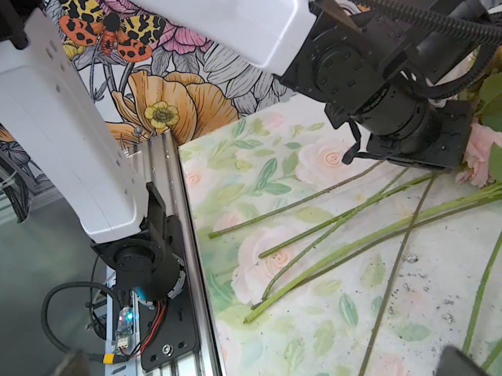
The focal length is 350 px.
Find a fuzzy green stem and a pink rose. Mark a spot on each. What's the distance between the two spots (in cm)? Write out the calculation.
Fuzzy green stem: at (408, 231), depth ~ 42.1 cm
Pink rose: at (484, 136), depth ~ 42.6 cm
Gap across the image ~ 14.5 cm
Depth gap = 42.6 - 42.1 = 0.5 cm
Distance = sqrt(gap across the image**2 + depth gap**2) = sqrt(14.5**2 + 0.5**2) = 14.5 cm
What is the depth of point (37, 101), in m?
0.235
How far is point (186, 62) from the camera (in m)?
0.624
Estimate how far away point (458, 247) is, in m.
0.407
